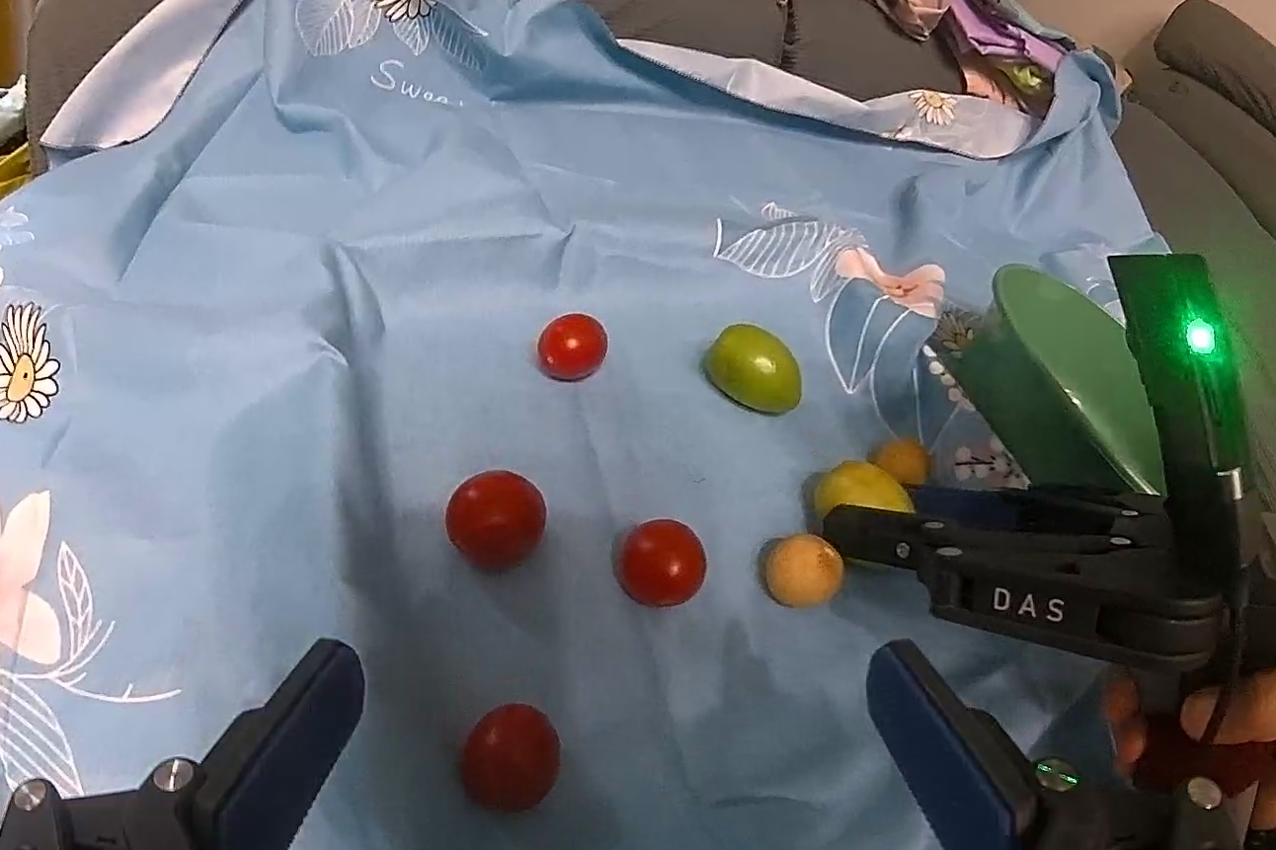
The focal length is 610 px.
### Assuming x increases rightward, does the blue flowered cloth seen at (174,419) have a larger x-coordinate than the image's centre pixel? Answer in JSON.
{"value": "no"}

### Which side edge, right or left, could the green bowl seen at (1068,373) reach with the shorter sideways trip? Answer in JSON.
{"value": "right"}

